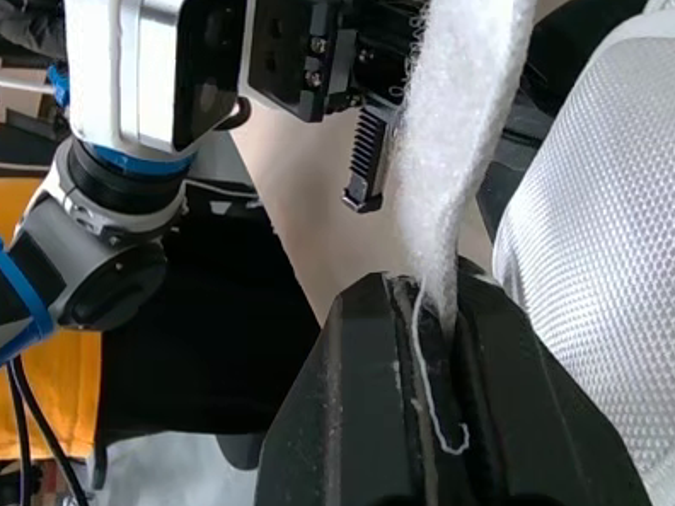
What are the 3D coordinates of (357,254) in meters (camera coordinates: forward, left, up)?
(0.304, -0.009, -0.001)

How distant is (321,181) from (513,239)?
18.4 cm

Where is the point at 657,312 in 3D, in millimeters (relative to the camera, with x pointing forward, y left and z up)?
(116, -56, -11)

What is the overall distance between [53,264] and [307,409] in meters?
0.30

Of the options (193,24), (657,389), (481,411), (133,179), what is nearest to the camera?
(481,411)

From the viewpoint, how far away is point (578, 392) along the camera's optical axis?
0.217ft

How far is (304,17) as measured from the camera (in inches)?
7.44

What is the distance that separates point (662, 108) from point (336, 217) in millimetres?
206

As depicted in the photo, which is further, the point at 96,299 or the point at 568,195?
the point at 96,299

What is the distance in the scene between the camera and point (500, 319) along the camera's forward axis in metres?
0.07

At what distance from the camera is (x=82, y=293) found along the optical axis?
1.118 feet

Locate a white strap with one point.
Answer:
(476, 69)

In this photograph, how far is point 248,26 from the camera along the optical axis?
0.20 m

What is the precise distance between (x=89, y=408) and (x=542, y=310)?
661mm

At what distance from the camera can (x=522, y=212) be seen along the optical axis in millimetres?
163

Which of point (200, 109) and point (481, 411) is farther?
point (200, 109)

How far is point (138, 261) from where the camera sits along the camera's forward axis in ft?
1.16

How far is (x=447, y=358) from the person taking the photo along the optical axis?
7.1 centimetres
